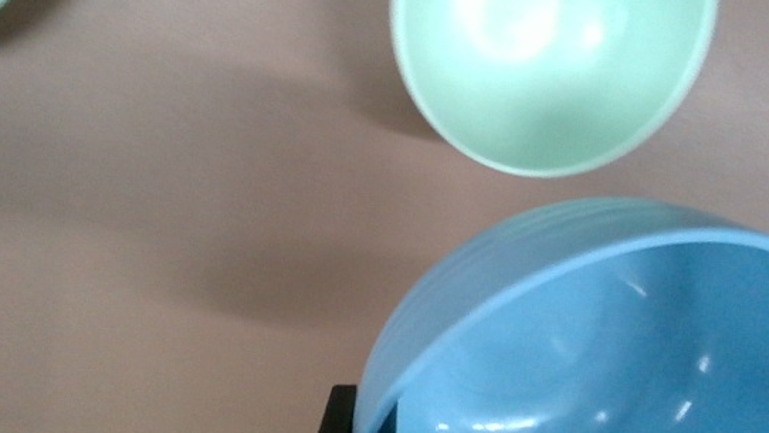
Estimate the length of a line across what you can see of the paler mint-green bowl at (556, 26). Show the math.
Physical size ~ 13.9 cm
Opposite edges: (392, 30), (712, 30)
Size in the image = 712 - 392 = 320 px
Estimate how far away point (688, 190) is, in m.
0.319
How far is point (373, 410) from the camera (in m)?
0.124
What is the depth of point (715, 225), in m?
0.122
